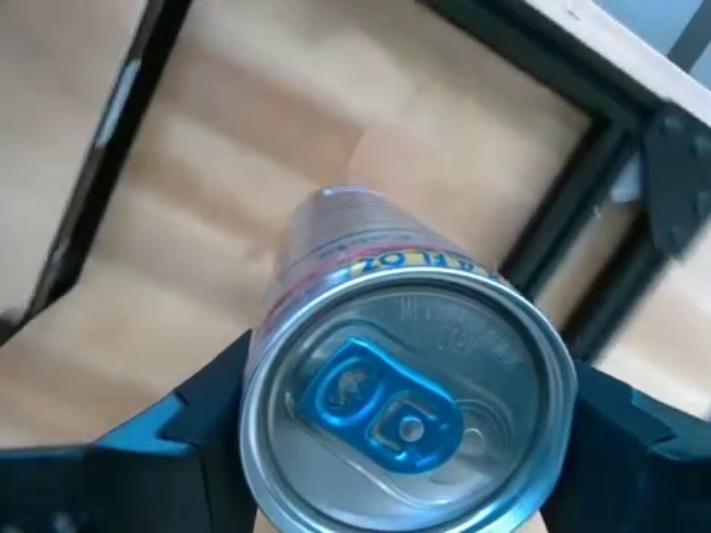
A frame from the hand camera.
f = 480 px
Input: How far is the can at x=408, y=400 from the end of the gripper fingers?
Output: 3.6cm
